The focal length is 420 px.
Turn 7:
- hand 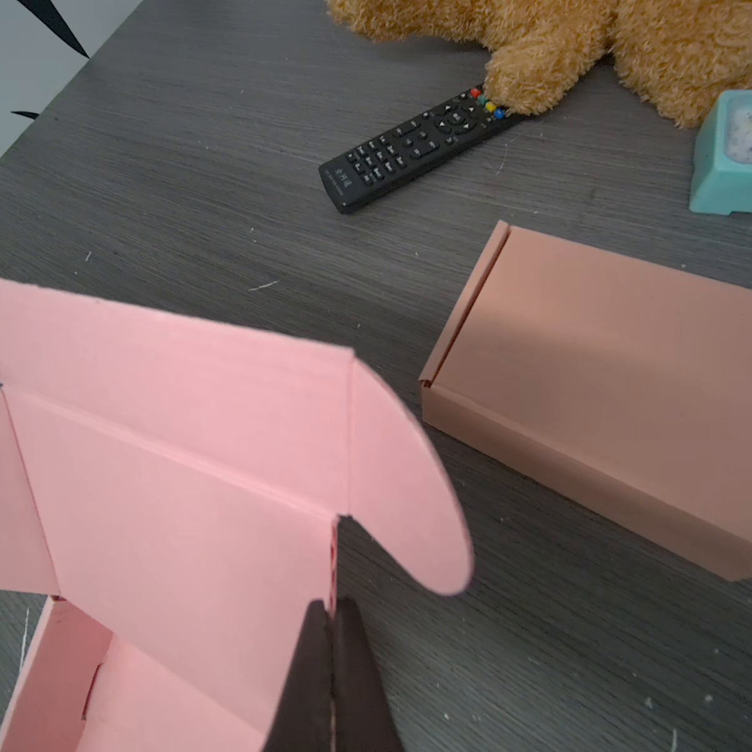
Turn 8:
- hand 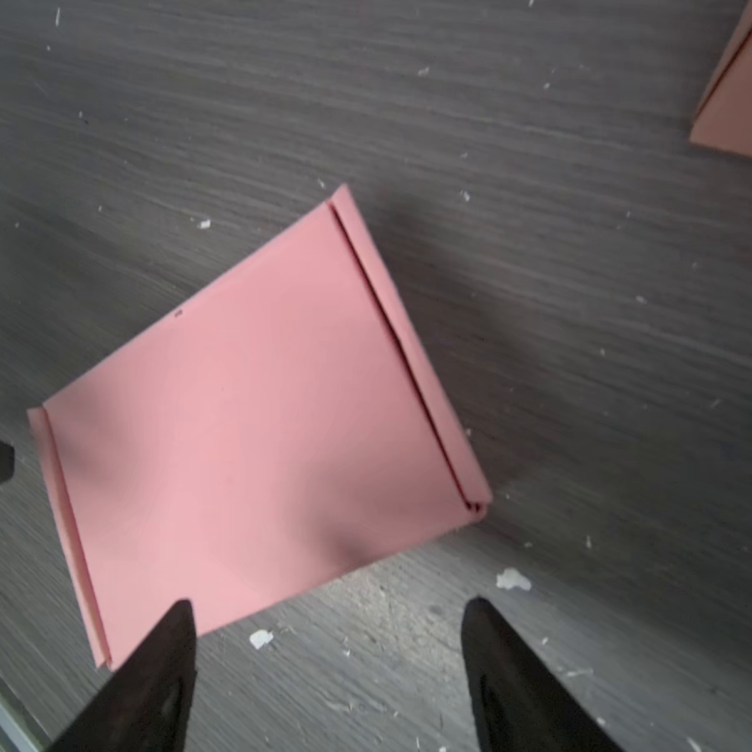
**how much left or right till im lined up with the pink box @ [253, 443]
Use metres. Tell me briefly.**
0.025 m left, approximately.

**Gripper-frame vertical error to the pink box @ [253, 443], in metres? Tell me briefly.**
0.007 m up in the wrist view.

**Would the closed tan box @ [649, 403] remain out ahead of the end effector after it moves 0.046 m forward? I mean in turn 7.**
Yep.

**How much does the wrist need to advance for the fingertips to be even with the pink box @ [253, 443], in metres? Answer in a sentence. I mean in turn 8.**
The pink box @ [253, 443] is 0.054 m ahead.

